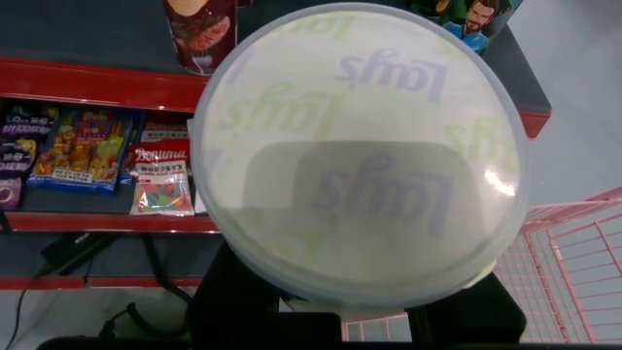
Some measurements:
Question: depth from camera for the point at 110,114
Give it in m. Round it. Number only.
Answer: 0.73

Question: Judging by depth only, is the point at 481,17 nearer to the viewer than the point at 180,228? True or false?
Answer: True

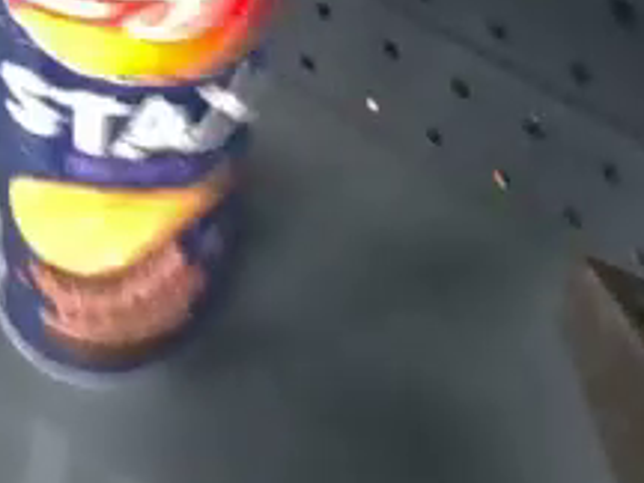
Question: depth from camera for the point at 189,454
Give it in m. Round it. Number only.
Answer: 0.27

